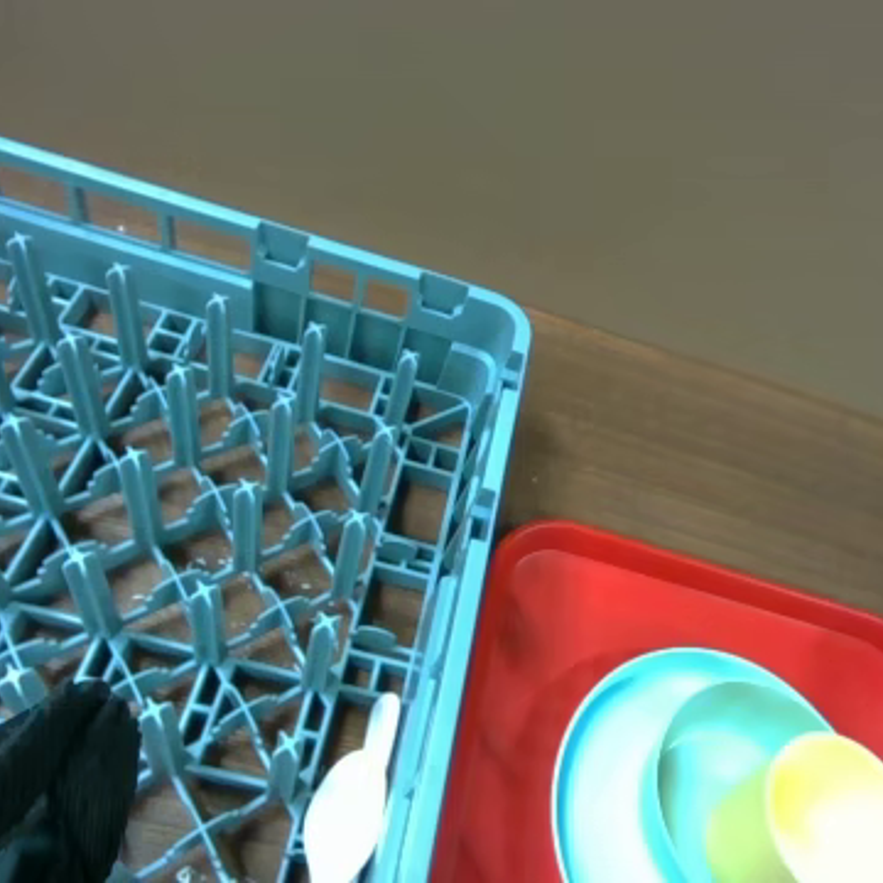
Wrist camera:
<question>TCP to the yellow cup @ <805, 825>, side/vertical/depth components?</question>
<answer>right by 5 inches, down by 9 inches, forward by 6 inches</answer>
